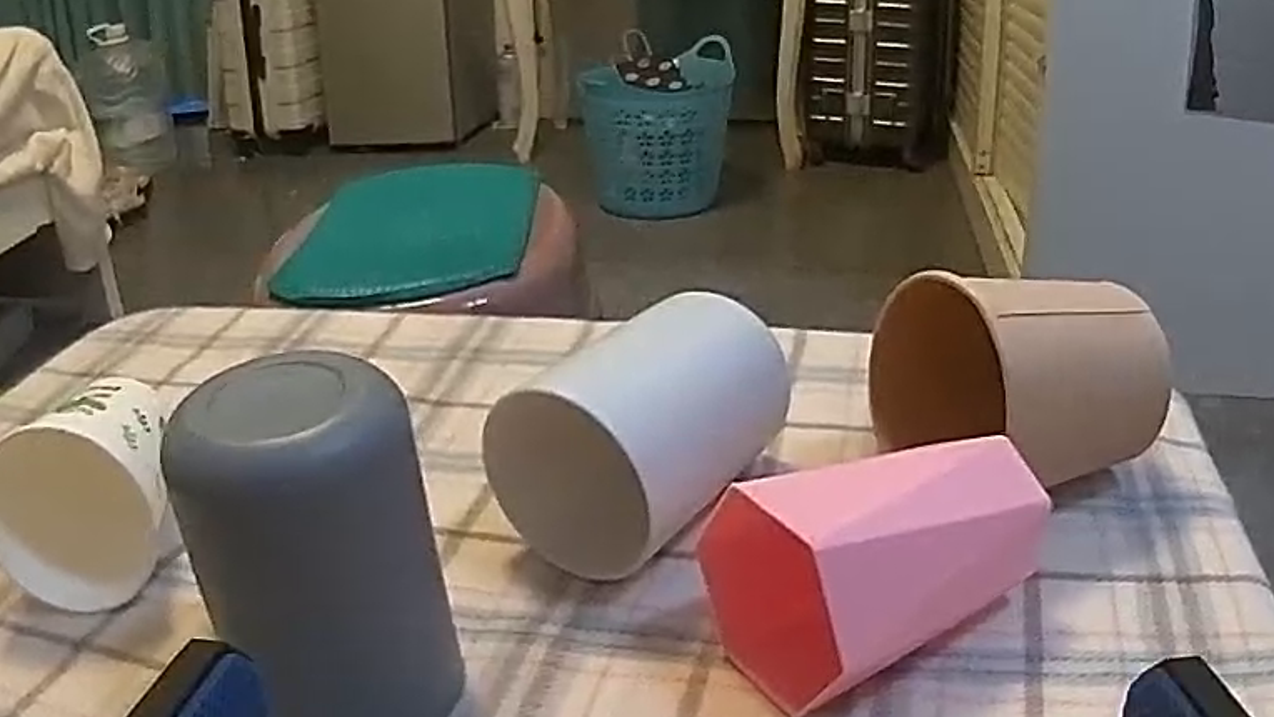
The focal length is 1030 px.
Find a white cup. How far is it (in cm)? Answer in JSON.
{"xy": [632, 452], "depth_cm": 30.6}
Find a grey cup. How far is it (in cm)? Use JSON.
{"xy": [312, 552], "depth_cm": 23.3}
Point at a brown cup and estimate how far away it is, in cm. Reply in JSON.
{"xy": [1016, 376], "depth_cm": 31.9}
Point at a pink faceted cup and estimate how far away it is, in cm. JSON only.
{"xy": [867, 571], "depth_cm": 26.0}
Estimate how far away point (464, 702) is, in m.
0.286
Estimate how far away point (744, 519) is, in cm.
27.8
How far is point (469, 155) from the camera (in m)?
2.729
